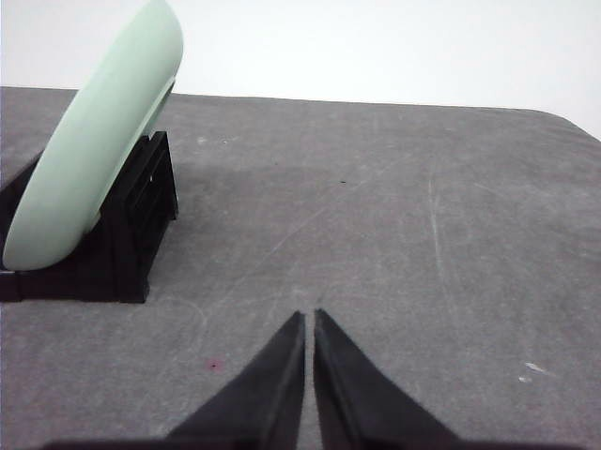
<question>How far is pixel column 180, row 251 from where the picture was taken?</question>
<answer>around 33.8 centimeters</answer>
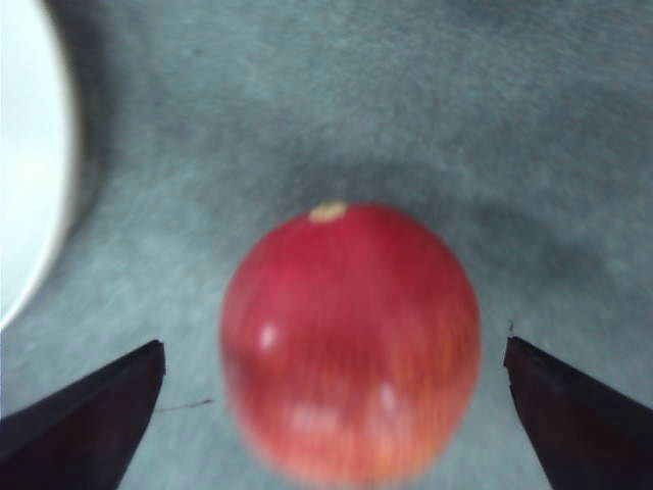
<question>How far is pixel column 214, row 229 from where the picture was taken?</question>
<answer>around 18.6 centimeters</answer>
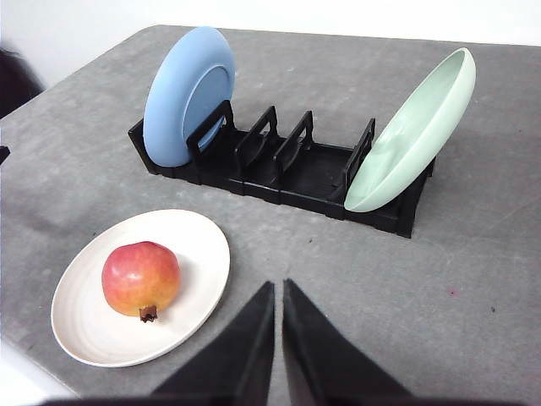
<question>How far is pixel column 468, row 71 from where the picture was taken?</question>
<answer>around 33.5 centimeters</answer>
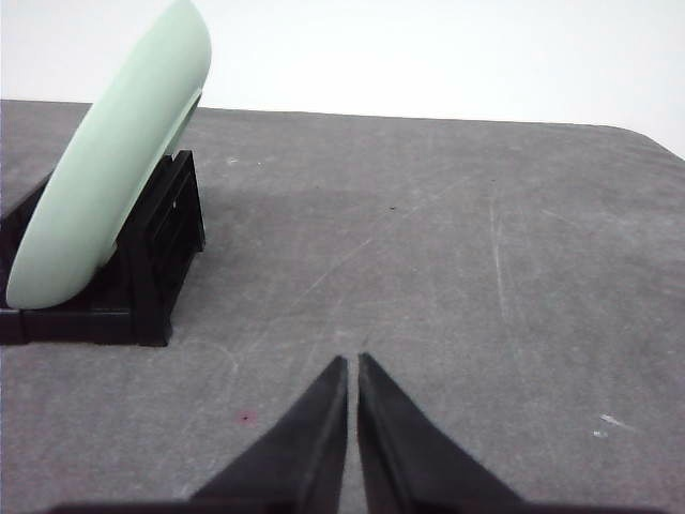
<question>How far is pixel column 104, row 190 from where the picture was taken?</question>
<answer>around 20.9 centimeters</answer>
